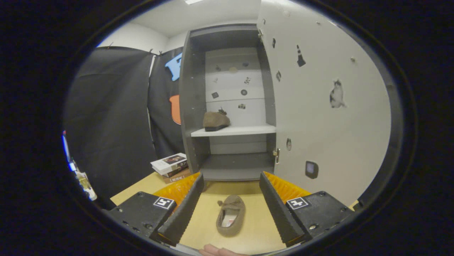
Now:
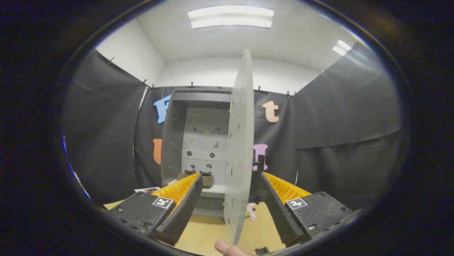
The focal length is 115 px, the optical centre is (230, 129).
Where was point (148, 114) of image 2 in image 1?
[160, 77]
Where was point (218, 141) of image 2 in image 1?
[248, 76]
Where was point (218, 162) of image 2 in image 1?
[253, 100]
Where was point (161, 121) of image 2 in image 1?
[176, 77]
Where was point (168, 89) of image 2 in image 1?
[178, 50]
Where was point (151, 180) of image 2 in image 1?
[172, 147]
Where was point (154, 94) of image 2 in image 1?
[164, 58]
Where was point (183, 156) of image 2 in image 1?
[208, 101]
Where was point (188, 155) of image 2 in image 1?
[214, 97]
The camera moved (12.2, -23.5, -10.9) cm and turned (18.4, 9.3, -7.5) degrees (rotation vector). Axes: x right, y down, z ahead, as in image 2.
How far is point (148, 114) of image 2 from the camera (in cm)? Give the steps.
Same point in image 1: (160, 77)
Lens distortion: too large to triangulate
Depth ≈ 103.7 cm
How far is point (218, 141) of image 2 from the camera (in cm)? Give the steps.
Same point in image 1: (248, 76)
Lens distortion: too large to triangulate
Depth ≈ 82.2 cm
